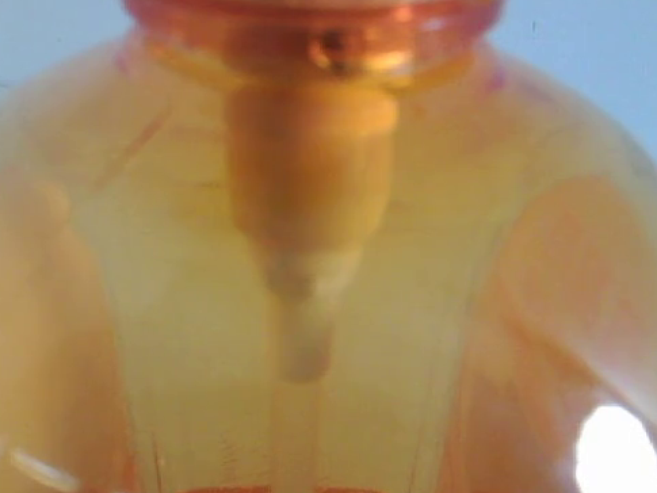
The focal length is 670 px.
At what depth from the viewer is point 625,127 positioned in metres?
0.463

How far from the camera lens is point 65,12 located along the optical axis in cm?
50.8

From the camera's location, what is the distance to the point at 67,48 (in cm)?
52.6

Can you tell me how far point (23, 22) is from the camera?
521 millimetres

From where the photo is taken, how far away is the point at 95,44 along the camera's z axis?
1.697 ft

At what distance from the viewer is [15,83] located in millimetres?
558

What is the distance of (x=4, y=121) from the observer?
0.485 m

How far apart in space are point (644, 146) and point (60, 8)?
0.437 metres

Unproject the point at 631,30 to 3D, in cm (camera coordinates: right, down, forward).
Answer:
(18.6, -13.3, 42.4)

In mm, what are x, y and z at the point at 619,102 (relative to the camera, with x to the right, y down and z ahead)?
(191, -95, 453)

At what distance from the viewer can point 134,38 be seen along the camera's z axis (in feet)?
1.661

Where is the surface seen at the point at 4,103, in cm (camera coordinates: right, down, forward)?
(-25.7, -11.3, 51.9)

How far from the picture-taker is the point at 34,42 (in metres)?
0.530
